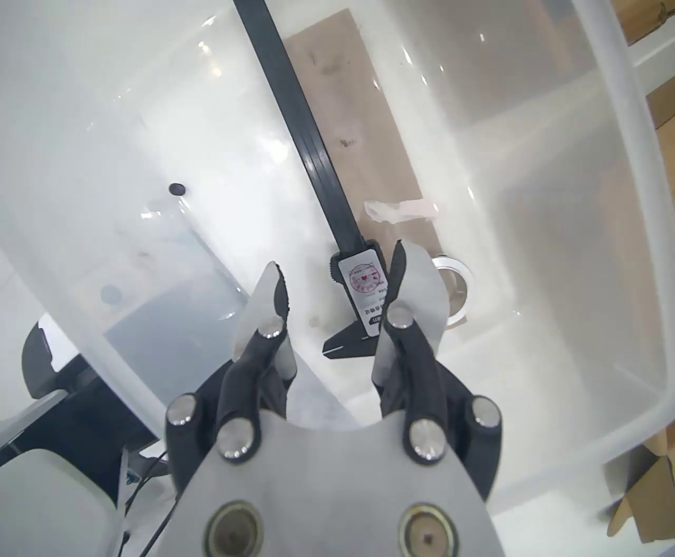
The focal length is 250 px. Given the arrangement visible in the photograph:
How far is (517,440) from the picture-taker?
0.716 feet

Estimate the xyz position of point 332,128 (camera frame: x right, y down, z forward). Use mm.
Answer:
(-3, -84, 151)

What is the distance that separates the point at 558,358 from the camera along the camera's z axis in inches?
7.74

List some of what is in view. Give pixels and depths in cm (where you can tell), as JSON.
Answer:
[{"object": "small silver metal ring", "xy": [456, 275]}, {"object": "clear plastic bin", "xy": [633, 132]}, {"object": "flat brown strip", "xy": [369, 136], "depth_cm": 15.3}, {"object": "long black plastic caliper", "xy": [308, 153], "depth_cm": 13.6}]

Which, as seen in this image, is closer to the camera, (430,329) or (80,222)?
(430,329)

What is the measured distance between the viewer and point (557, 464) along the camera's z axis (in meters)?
0.228

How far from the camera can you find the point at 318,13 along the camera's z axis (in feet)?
0.445

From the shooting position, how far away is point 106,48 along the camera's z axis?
0.137m

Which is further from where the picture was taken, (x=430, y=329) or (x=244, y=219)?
(x=244, y=219)

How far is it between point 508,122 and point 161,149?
218 millimetres

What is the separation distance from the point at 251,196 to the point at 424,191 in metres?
0.112

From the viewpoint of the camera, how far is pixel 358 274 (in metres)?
0.152

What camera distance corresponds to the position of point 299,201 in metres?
0.162

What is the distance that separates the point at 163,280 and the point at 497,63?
0.257 metres

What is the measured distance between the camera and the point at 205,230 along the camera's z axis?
16.6 centimetres

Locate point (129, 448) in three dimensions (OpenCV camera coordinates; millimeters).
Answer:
(-520, 455, 586)

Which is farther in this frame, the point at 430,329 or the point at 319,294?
the point at 319,294

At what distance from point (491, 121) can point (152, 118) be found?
8.25 inches
